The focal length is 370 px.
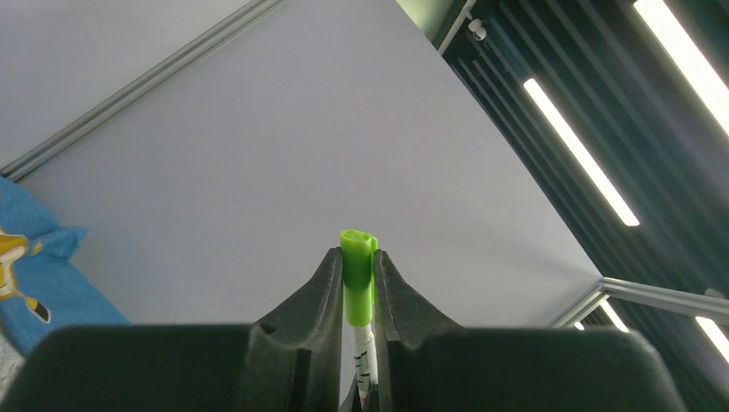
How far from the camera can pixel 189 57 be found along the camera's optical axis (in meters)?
0.833

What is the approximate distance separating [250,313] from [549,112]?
7.211 ft

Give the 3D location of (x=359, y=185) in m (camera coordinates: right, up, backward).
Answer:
(-0.015, 0.056, -0.855)

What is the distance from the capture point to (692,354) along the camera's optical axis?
2.508 metres

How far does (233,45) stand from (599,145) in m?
2.113

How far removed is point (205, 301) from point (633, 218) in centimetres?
248.4

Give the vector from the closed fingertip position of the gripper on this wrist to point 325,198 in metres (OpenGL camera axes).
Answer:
(-0.092, 0.045, -0.701)

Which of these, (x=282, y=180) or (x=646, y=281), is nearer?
(x=282, y=180)

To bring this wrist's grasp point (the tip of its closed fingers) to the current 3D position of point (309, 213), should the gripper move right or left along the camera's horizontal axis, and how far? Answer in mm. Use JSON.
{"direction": "left", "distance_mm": 129}

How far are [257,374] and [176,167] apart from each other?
0.907m

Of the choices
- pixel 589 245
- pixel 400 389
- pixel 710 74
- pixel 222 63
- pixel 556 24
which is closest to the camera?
pixel 400 389

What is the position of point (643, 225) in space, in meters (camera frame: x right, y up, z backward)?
(1.686, -0.094, -2.224)

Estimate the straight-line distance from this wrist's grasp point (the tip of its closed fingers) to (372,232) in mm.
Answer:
702

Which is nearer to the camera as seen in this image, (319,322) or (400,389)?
(400,389)

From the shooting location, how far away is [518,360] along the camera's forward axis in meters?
0.032

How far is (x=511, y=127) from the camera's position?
2.785m

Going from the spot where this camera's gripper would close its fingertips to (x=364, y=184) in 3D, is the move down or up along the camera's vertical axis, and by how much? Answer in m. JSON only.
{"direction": "up", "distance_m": 0.078}

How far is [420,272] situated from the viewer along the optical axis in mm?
850

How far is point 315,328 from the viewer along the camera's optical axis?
0.236 ft

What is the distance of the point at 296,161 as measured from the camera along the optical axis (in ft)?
2.791

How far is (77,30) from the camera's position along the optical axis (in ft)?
2.049

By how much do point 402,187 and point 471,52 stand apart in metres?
2.163

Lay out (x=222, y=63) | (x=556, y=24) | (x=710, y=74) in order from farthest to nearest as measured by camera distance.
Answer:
1. (x=556, y=24)
2. (x=710, y=74)
3. (x=222, y=63)

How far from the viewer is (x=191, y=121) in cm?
84.0

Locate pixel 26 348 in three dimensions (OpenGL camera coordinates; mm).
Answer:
(-503, -205, -542)

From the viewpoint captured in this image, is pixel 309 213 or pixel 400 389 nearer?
pixel 400 389

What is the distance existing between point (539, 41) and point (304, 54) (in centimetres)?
172.1
